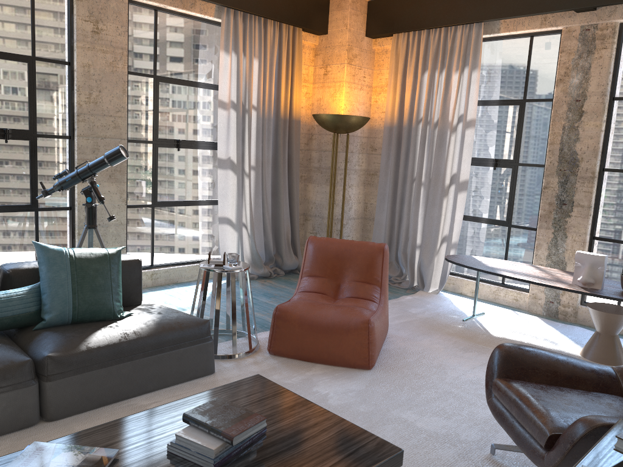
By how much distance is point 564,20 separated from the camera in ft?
16.1

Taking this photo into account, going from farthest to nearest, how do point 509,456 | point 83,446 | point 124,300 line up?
point 124,300 → point 509,456 → point 83,446

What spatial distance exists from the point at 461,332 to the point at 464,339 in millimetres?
184

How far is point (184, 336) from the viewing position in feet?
10.7

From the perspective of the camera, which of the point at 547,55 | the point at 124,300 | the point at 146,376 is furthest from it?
the point at 547,55

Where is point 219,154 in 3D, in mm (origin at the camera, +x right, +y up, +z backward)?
(-960, 821, -5622)

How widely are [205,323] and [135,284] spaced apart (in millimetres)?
572

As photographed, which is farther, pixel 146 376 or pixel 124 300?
pixel 124 300

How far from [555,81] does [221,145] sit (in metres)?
3.32

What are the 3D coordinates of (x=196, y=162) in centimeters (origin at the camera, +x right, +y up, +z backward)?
(-120, 75, -566)

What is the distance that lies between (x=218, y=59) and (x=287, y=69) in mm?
821

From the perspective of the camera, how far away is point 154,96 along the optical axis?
5.21 metres

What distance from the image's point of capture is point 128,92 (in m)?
5.03

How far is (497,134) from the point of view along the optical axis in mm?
5548

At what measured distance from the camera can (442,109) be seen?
5.65 metres

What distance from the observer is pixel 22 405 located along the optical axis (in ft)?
8.66

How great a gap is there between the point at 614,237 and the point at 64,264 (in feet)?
14.7

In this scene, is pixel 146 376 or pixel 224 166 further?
pixel 224 166

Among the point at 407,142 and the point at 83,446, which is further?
the point at 407,142

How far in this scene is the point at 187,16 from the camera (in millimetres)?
5306

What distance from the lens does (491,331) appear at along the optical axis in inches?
182

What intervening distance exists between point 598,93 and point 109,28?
4.35m

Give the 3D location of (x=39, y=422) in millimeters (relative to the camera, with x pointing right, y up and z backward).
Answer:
(-1383, -960, -2741)
